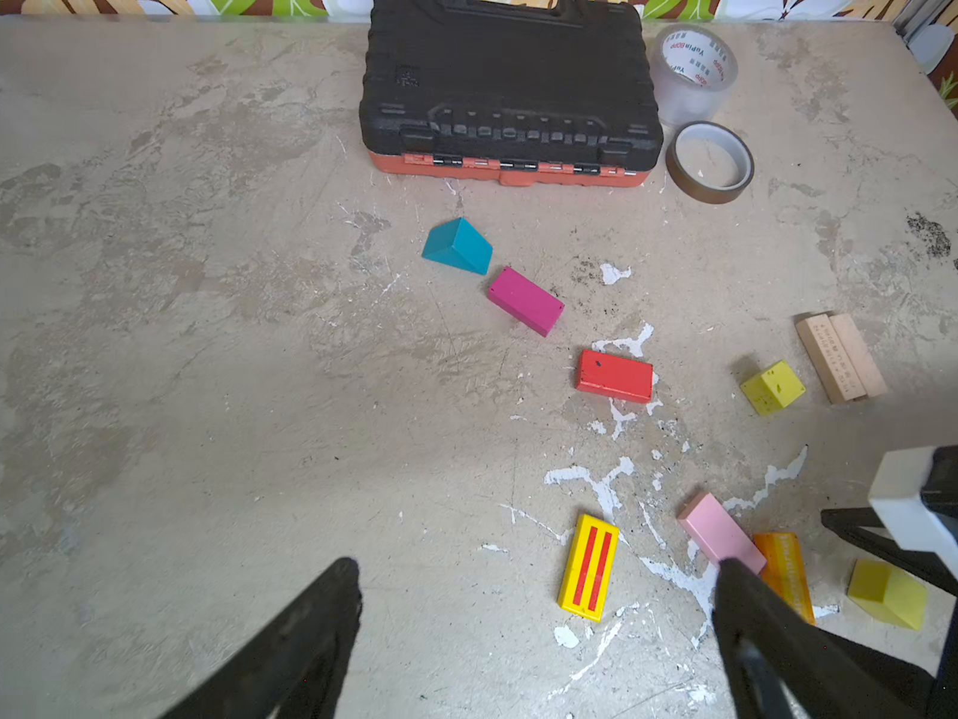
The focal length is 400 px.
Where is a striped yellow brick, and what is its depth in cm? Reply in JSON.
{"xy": [589, 567], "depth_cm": 27.6}
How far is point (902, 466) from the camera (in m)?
0.172
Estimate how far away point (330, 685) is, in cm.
8.2
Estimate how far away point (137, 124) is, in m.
0.357
